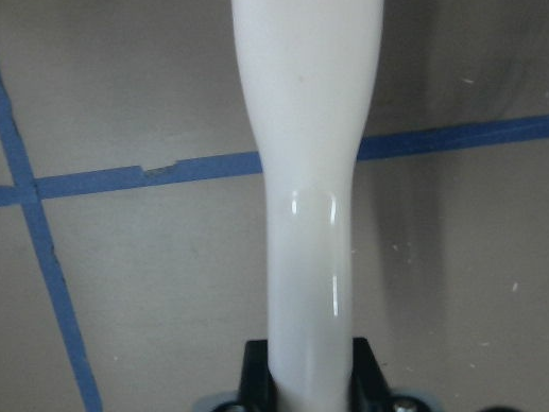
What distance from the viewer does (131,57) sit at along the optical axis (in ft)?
0.649

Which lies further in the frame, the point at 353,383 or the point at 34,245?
the point at 34,245

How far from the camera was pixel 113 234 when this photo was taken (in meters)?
0.226

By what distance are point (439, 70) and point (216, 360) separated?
169 mm

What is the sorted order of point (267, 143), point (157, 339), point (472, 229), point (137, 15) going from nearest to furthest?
point (267, 143) → point (137, 15) → point (472, 229) → point (157, 339)

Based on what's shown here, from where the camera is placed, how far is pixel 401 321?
0.235 meters

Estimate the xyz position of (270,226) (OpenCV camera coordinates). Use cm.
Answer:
(-0.1, 0.5, 12.8)

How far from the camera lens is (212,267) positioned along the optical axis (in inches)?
9.02

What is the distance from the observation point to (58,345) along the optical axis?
249 mm

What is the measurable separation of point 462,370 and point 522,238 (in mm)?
72

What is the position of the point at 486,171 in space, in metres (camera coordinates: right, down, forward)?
(0.089, -0.015, 0.208)

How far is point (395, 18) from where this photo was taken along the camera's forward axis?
18.8 cm

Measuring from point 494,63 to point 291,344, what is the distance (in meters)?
0.139

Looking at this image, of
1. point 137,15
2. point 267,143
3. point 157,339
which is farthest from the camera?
point 157,339

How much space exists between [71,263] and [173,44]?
0.114 meters

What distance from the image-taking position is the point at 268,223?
5.08 inches

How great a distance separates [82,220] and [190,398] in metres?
0.108

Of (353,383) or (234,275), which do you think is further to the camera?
(234,275)

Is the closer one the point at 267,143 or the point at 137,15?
the point at 267,143

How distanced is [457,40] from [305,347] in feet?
0.442

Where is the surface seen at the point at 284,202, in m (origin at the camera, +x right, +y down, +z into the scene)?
(0.002, -0.001, 0.123)

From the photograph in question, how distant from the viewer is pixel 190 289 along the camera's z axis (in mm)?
234

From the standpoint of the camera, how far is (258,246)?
8.84 inches
